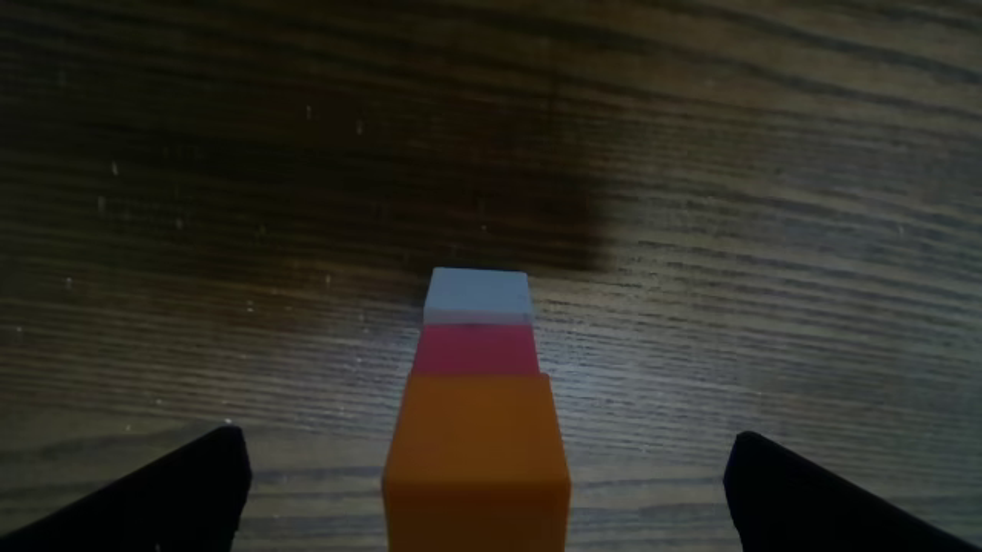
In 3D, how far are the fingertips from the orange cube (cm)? 3.2
